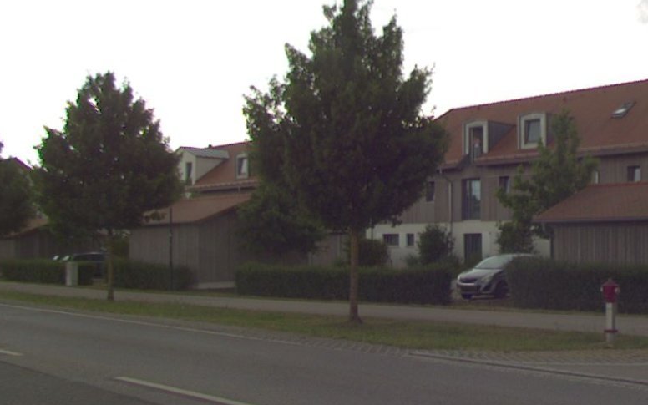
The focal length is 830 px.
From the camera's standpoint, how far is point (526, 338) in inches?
608

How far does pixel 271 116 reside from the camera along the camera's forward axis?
715 inches

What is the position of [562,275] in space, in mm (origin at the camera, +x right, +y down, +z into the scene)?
(6102, 1800, 20718)

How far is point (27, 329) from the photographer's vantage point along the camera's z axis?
15416 mm

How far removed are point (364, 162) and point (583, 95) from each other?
100ft

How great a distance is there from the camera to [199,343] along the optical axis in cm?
1305

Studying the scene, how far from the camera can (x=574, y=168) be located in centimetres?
2534

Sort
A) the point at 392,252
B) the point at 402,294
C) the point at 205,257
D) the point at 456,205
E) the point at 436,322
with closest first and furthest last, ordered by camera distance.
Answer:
1. the point at 436,322
2. the point at 402,294
3. the point at 205,257
4. the point at 456,205
5. the point at 392,252

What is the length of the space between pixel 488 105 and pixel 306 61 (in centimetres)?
3391

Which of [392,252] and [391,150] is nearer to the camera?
[391,150]

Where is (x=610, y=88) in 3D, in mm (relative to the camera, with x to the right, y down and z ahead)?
(15340, -5947, 43195)

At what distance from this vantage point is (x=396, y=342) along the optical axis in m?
14.3

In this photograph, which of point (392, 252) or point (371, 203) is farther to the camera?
point (392, 252)

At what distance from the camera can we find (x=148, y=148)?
89.7ft

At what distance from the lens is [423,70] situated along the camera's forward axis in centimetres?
1854

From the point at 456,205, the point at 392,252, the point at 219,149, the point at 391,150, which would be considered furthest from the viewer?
the point at 219,149

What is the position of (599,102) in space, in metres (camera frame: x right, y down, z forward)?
(14.50, -5.14, 42.44)

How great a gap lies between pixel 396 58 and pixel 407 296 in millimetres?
9585

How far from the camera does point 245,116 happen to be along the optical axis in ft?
58.1

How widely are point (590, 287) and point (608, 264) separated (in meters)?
0.71

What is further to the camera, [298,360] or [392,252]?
[392,252]

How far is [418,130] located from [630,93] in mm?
27176

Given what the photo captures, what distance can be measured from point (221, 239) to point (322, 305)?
11.6 m
